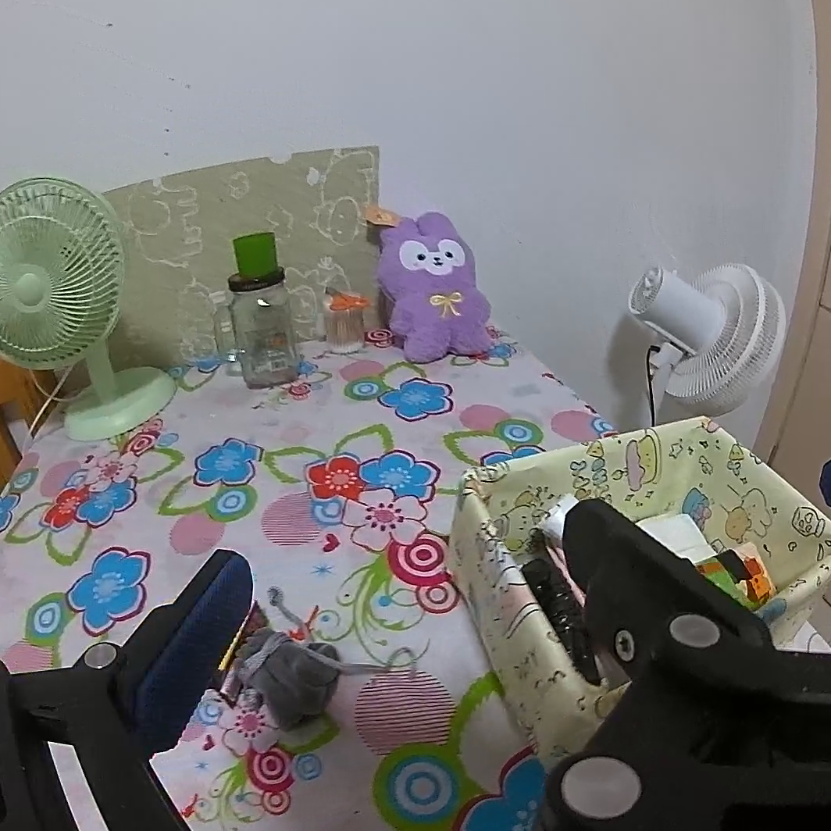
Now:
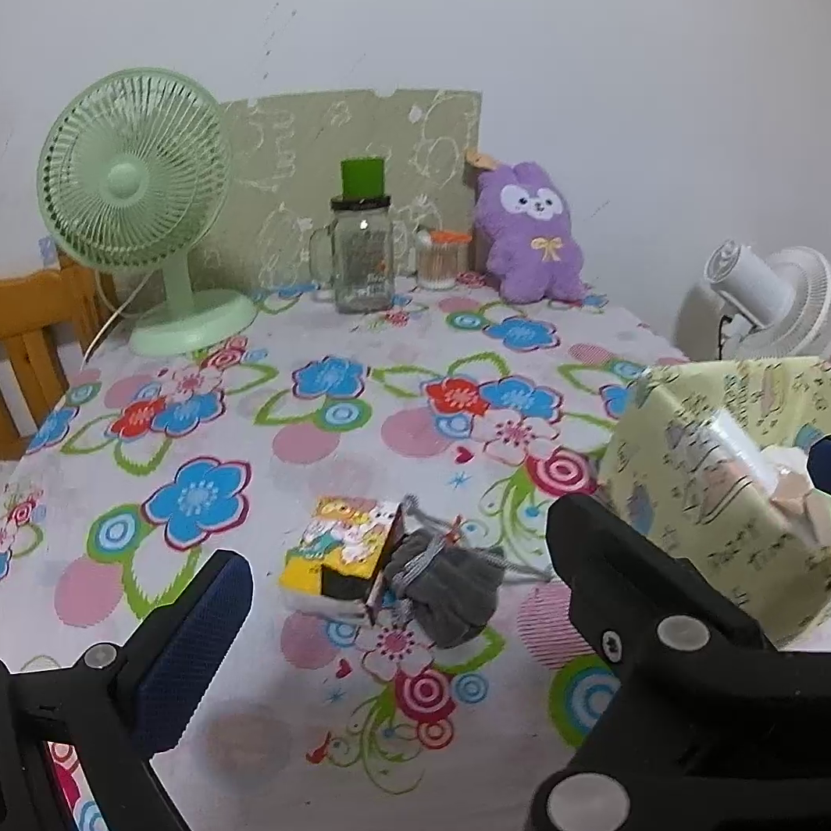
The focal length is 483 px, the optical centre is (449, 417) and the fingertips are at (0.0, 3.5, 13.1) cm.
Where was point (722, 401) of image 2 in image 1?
[570, 488]
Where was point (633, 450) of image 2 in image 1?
[463, 549]
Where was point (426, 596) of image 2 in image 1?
[263, 688]
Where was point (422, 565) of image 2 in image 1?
[257, 663]
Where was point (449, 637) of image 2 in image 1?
[285, 723]
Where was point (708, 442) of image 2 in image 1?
[503, 561]
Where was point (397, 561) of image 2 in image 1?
[240, 658]
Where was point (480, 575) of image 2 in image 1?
[307, 673]
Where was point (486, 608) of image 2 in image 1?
[315, 700]
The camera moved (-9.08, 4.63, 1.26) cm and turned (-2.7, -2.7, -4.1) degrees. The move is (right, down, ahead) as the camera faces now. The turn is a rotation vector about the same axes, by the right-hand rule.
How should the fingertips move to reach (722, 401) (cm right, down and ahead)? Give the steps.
Same point in image 1: (570, 488)
Lens distortion: too large to triangulate
Estimated depth ~ 28.0 cm
Right of the camera ~ 17.8 cm
Down from the camera ~ -1.0 cm
Offset = (right, down, depth) - fingertips = (17.8, -1.0, 28.0) - (0.0, 3.5, 13.1) = (17.8, -4.5, 14.9) cm
Between the fingers? no
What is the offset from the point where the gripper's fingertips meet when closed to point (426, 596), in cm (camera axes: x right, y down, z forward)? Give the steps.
Same point in image 1: (263, 688)
Lens distortion: too large to triangulate
Estimated depth ~ 21.6 cm
Right of the camera ~ -1.1 cm
Down from the camera ~ 8.4 cm
Offset = (right, down, depth) - fingertips = (-1.1, 8.4, 21.6) - (0.0, 3.5, 13.1) = (-1.1, 4.9, 8.5) cm
Between the fingers? no
